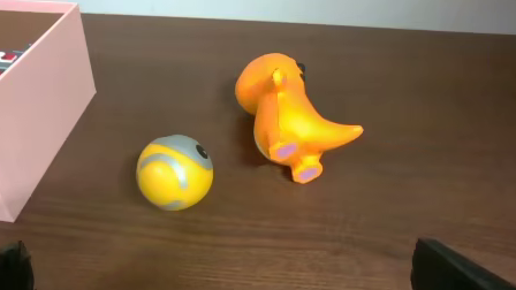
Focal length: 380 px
Prompt: To pan the camera from the yellow ball toward the orange dinosaur, which way should it turn, left or right?
[1] right
[2] left
Response: [1]

Prompt: Looking through the camera, which side of the yellow ball does the orange dinosaur sit on, right or left?
[1] right
[2] left
Response: [1]

